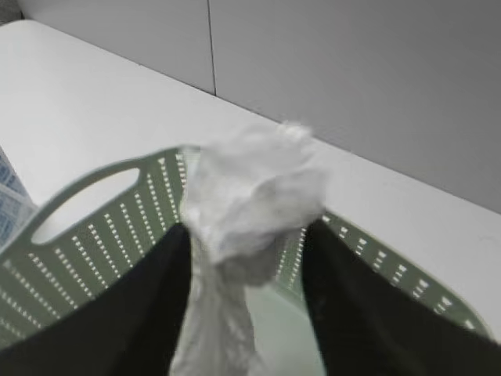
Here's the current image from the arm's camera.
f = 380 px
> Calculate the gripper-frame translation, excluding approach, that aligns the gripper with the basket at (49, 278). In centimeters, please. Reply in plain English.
10.9 cm to the left and 6.9 cm down to line up with the basket.
